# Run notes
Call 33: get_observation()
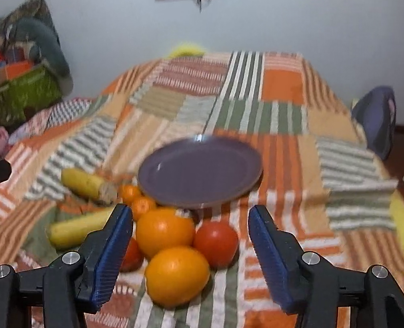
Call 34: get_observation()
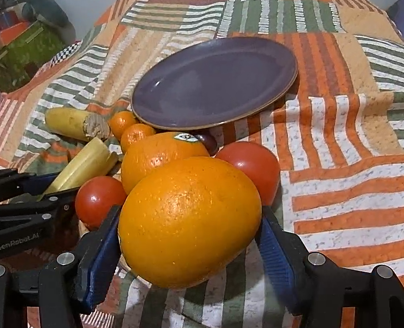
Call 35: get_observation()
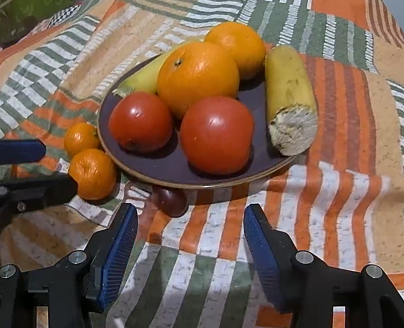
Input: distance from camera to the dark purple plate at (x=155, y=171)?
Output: 16.4 cm from the camera.
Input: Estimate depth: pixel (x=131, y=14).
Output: The camera is 31.2 cm from pixel (x=131, y=14).
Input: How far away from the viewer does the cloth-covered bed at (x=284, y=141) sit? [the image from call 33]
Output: Estimated at 44.4 cm.
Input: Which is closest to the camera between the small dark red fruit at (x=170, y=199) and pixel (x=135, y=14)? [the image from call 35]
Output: The small dark red fruit at (x=170, y=199) is in front.
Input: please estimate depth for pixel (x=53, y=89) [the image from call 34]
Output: 36.2 cm.
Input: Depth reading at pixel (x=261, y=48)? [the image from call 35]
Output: Roughly 21.1 cm.
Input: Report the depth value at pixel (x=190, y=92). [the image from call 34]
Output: About 27.6 cm.
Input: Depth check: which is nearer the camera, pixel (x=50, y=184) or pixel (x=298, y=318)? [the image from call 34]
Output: That would be pixel (x=298, y=318).
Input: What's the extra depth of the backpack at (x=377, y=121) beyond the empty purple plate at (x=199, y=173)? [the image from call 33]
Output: Roughly 75.1 cm farther from the camera.
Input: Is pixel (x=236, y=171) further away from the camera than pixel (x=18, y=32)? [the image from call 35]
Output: no
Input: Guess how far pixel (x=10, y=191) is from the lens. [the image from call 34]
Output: It's 17.9 cm away.
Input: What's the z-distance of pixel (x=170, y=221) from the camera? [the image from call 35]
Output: Estimated at 15.8 cm.
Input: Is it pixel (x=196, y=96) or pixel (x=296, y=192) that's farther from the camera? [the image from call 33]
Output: It would be pixel (x=196, y=96).
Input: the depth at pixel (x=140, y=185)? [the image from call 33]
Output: 35.0 cm from the camera.
